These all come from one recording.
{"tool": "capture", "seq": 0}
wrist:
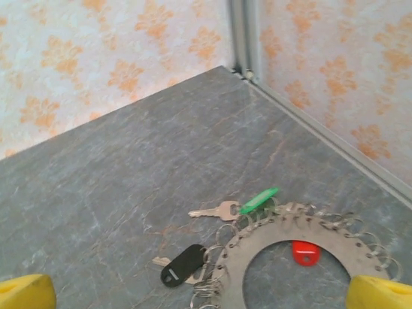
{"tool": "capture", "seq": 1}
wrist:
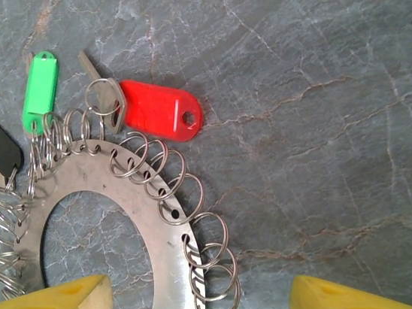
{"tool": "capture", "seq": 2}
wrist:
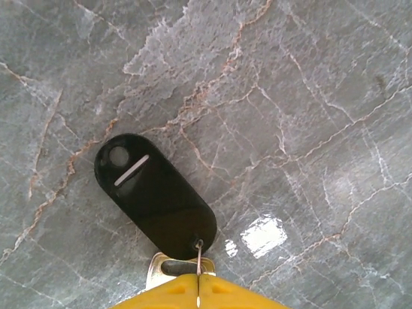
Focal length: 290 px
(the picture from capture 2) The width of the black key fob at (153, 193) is 2cm.
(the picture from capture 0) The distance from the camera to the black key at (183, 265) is 27cm.
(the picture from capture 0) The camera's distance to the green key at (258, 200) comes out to 29cm.
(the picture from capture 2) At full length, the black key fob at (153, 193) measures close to 5cm.
